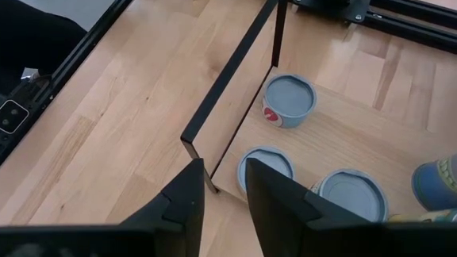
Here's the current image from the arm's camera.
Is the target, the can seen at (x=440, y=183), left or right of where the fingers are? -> The can seen at (x=440, y=183)? right.
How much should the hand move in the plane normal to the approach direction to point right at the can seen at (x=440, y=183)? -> You'd move 9.6 in to the right and 3.7 in down.
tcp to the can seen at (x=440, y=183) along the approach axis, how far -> 5.4 in.
